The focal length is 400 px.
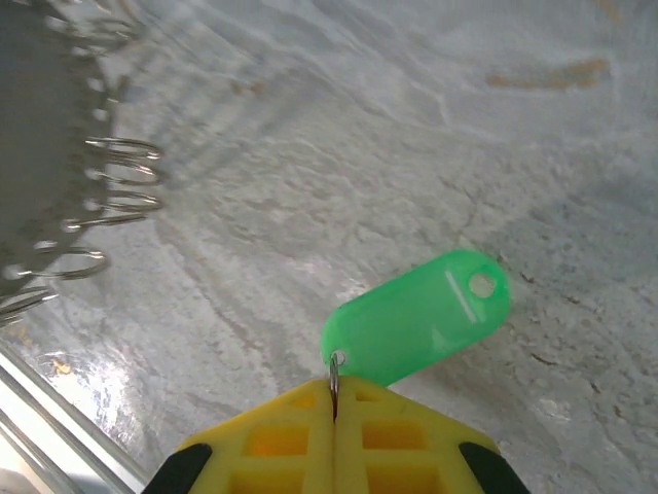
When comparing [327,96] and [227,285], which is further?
[227,285]

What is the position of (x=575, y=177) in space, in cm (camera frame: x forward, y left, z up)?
(8.9, -5.5, 1.6)

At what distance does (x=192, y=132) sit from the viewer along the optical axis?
13.3 centimetres

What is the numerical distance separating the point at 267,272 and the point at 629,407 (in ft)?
0.332

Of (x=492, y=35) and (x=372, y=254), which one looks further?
(x=372, y=254)

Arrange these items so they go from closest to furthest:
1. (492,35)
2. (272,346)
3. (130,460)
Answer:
(492,35) < (272,346) < (130,460)

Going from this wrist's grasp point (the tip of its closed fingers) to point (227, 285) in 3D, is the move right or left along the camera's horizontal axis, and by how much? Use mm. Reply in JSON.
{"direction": "left", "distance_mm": 36}

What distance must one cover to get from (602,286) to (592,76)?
0.151ft

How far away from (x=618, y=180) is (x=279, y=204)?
3.40 inches

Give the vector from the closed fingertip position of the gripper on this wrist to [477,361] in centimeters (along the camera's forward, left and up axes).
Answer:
(1.2, -3.8, 0.5)

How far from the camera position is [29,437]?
223 mm

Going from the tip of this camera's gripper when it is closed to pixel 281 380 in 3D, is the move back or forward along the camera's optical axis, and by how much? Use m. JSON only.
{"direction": "forward", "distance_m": 0.042}

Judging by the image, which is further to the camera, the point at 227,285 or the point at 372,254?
the point at 227,285

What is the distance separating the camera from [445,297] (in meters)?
0.095

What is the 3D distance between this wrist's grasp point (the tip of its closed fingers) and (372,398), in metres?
0.016

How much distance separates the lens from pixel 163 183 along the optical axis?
0.143 metres

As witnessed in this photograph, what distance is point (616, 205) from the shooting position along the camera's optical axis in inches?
3.40

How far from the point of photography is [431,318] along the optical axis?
3.73 inches

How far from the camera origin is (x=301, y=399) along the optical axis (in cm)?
8.1

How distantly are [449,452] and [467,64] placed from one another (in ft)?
0.272

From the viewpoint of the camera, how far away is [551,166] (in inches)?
3.56

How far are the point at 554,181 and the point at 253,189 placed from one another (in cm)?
8.4

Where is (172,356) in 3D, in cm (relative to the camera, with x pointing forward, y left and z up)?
(15.7, 6.2, -4.3)

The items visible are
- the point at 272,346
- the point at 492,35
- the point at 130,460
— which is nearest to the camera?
the point at 492,35

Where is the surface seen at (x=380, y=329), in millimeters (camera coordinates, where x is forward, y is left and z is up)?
(95, -12, -19)

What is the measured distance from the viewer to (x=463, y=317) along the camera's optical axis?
9.4cm

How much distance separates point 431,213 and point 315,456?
0.066 metres
